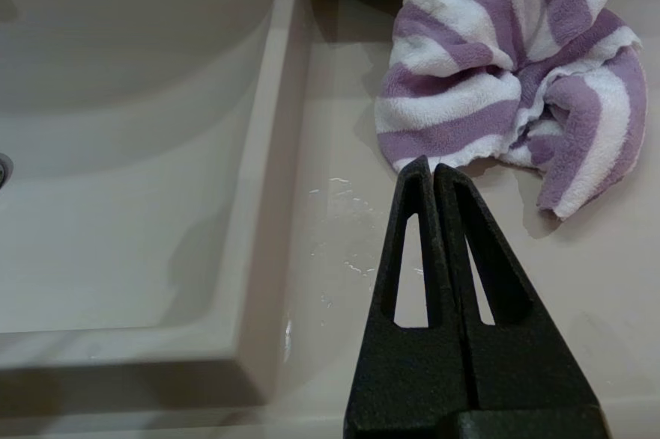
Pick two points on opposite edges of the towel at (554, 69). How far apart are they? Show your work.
Actual size ≈ 16.5 cm
Opposite edges: (393, 35), (645, 89)
Size in the image = √((645 - 393)² + (89 - 35)²) = 258 px
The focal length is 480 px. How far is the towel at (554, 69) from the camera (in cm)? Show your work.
Depth = focal length · actual size / size in the image = 480 · 16.5 / 258 = 30.7 cm
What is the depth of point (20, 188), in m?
0.39
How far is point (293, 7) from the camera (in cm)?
34.8
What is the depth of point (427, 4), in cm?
31.1
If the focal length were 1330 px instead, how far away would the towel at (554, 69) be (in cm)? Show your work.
Depth = focal length · actual size / size in the image = 1330 · 16.5 / 258 = 85.1 cm
